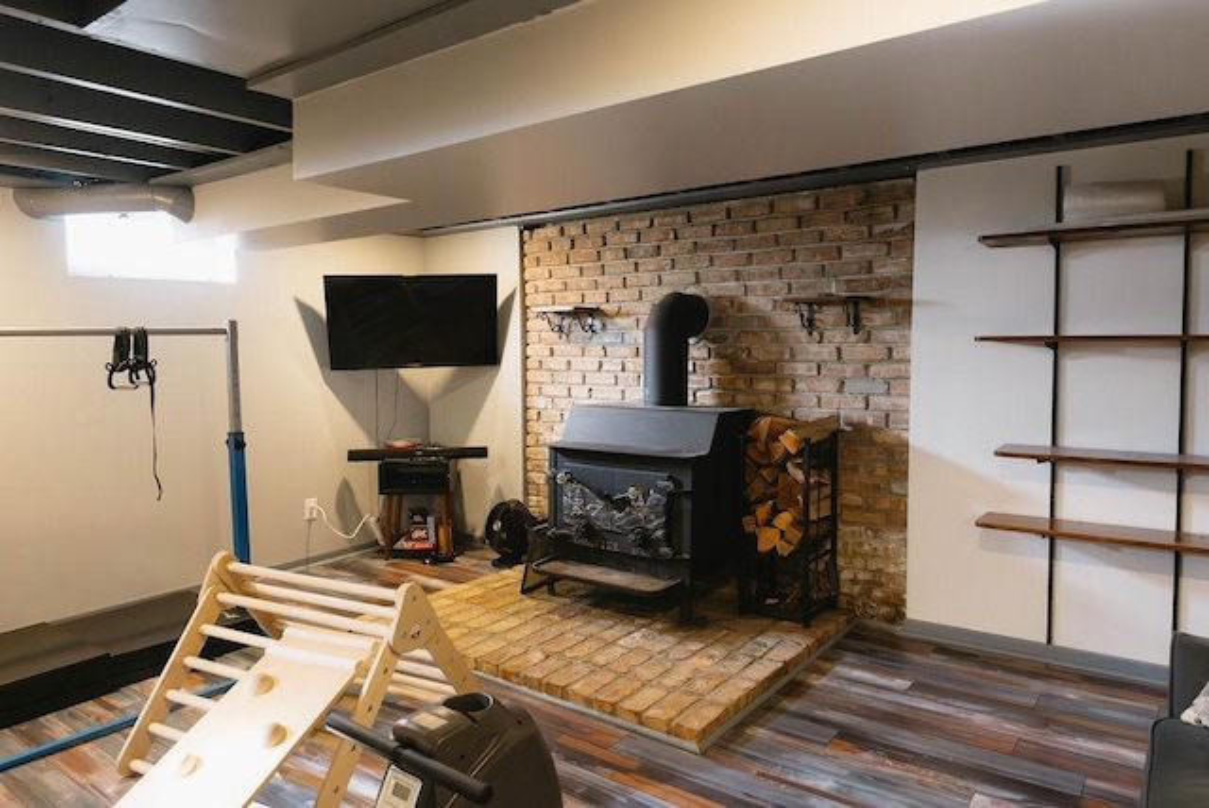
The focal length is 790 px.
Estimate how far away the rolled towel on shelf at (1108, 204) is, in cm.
293.8
